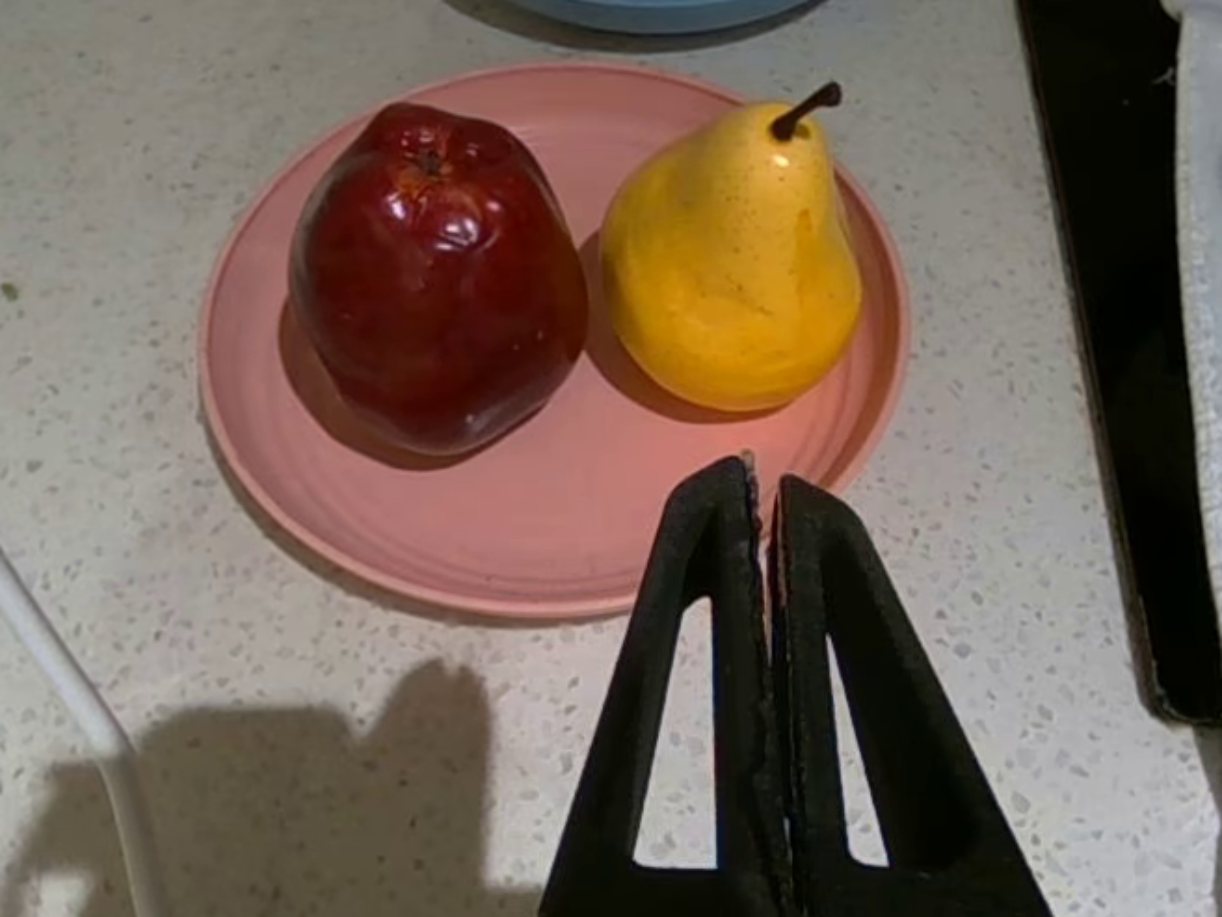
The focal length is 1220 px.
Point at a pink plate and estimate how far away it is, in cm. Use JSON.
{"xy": [501, 531], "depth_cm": 31.5}
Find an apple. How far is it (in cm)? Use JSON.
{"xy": [434, 257], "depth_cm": 26.7}
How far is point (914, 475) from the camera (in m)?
0.34
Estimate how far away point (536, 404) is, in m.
0.31
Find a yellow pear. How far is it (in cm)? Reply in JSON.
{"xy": [731, 270], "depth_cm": 28.7}
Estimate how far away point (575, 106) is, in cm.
38.4
